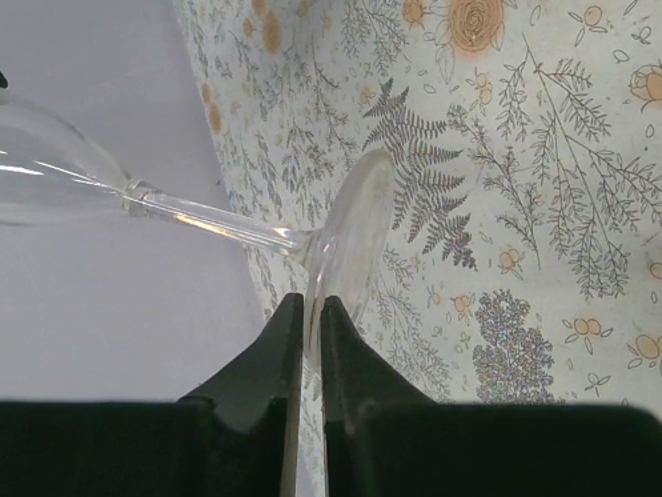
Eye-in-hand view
Which lies at the greater depth: the spot at (319, 475) or the spot at (390, 312)? The spot at (319, 475) is more distant.
distance from camera to the spot at (116, 297)? 0.638 m from the camera.
What margin of depth does the spot at (57, 295) have over the spot at (541, 76)? The spot at (57, 295) sits 0.317 m further back.
Which of the spot at (251, 308) and the spot at (588, 343) is at the front, depth-wise? The spot at (588, 343) is closest.
Work out how far the spot at (390, 312) is from the spot at (57, 295). Around 0.403 m.
What's the distance between the spot at (319, 475) and the spot at (251, 308)? Roughly 0.236 m in a straight line.
